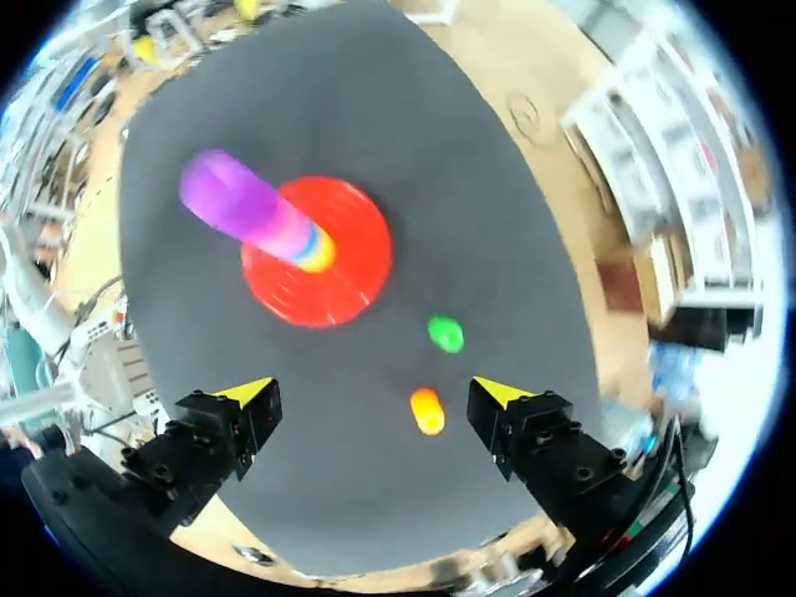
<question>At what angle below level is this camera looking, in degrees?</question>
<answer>85</answer>
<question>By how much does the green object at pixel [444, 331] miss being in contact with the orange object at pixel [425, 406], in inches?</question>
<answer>2</answer>
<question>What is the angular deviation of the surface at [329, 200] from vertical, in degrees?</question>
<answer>87</answer>
